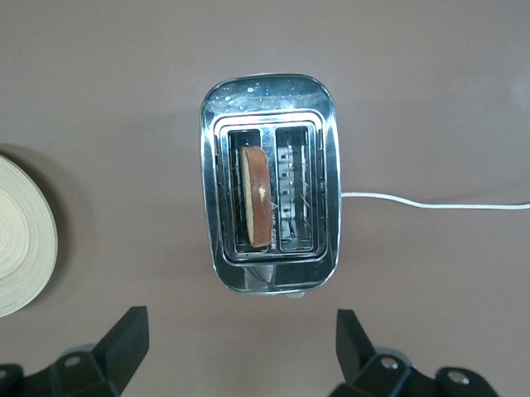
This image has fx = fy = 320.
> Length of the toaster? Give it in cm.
24.6 centimetres
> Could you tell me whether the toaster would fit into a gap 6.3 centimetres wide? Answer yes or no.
no
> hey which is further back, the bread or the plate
the plate
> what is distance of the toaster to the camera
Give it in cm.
30.9 centimetres
